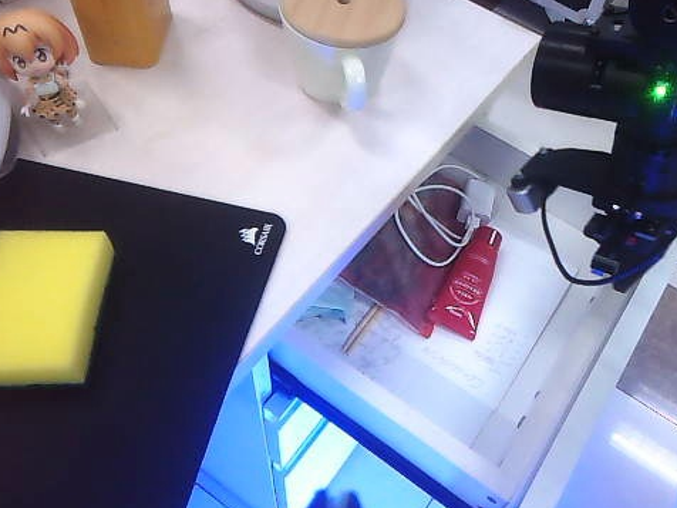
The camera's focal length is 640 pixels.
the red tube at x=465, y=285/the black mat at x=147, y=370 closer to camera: The black mat
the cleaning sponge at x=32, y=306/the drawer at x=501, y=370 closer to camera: The cleaning sponge
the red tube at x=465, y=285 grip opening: 4.7 cm
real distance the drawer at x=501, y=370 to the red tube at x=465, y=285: 9.2 cm
